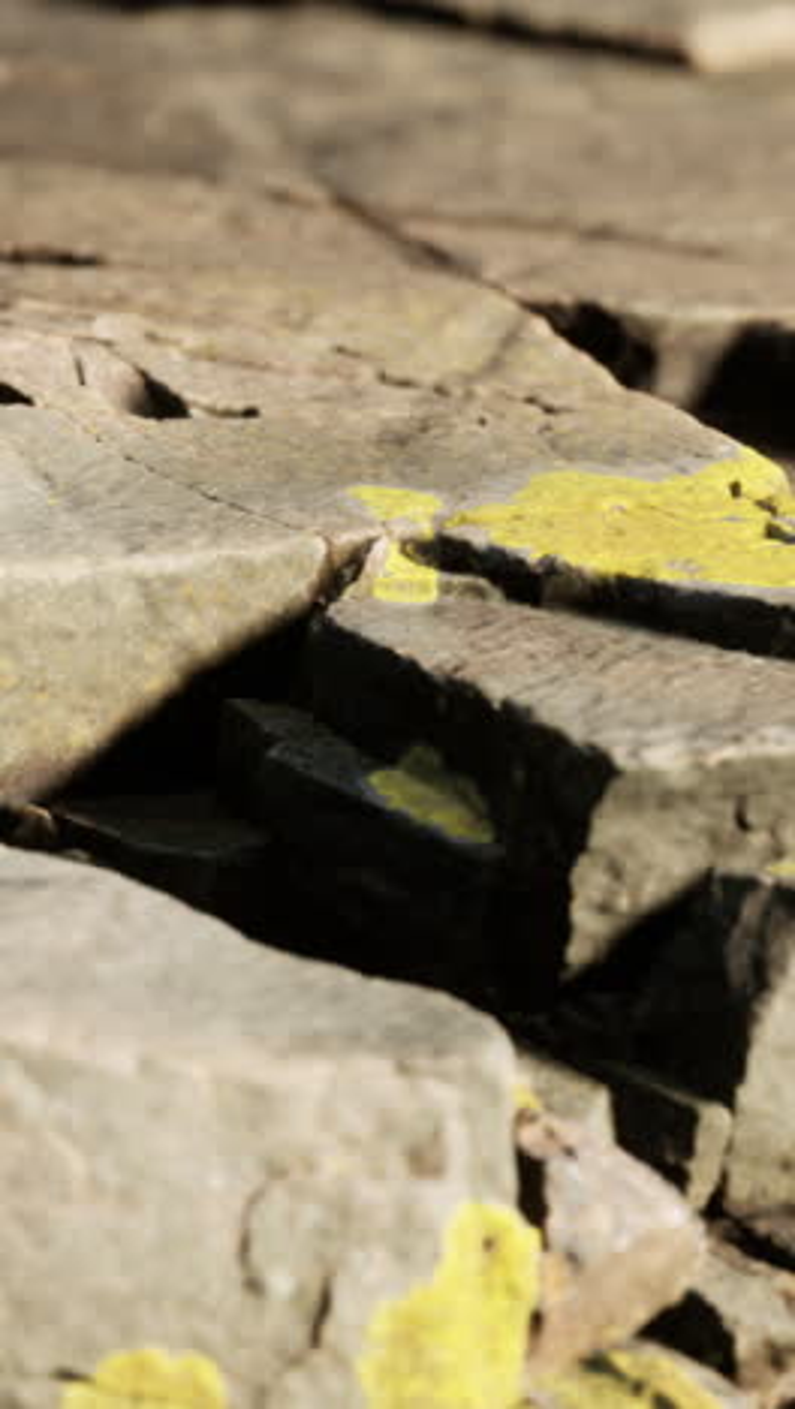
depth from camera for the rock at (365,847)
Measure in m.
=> Depth: 1.133 m.
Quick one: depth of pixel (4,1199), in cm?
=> Depth: 93.9 cm.
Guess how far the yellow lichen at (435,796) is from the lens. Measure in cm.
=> The yellow lichen at (435,796) sits about 112.9 cm away.
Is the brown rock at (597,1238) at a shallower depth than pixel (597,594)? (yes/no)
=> yes
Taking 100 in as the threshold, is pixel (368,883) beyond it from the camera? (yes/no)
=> no
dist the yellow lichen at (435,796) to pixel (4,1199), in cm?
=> Estimated: 26.3 cm.
